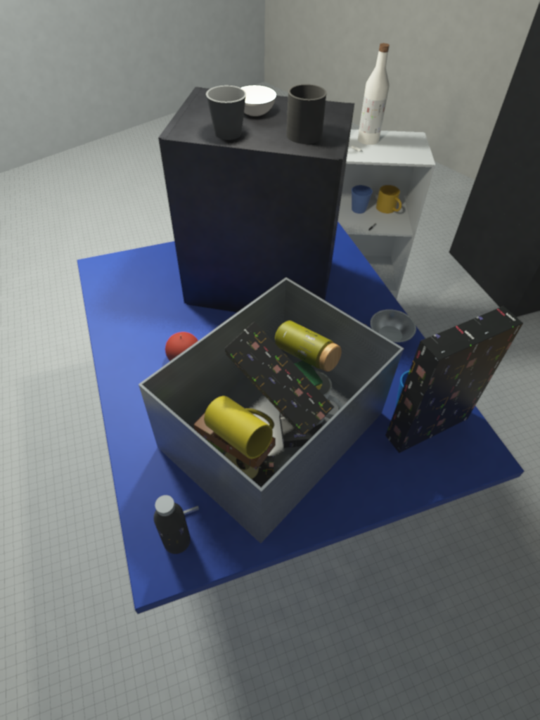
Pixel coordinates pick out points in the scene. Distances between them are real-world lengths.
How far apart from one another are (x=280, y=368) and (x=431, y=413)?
324 millimetres

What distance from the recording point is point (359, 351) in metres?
1.044

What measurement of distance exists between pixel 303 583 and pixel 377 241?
4.664 ft

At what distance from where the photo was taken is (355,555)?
1.677 m

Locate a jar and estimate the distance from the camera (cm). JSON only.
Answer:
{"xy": [308, 346], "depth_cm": 96.2}

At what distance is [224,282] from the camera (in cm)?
124.8

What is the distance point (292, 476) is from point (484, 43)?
3001 mm

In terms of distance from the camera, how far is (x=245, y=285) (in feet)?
4.071

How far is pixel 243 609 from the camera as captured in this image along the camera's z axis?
5.132ft

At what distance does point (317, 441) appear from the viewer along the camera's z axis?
84.9 cm

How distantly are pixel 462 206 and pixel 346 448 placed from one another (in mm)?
2509

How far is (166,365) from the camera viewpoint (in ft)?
3.008

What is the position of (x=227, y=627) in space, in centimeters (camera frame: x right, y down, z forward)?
(-13.1, 82.3, 153.0)

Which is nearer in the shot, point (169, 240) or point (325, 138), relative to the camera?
point (325, 138)

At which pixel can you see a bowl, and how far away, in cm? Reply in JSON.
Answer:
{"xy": [258, 97], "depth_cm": 108.5}

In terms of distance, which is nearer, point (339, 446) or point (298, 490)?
point (298, 490)

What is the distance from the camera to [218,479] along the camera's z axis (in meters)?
0.883

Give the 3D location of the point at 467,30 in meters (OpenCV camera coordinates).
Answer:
(1.121, -1.865, 2.817)

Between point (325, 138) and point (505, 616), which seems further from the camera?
point (505, 616)
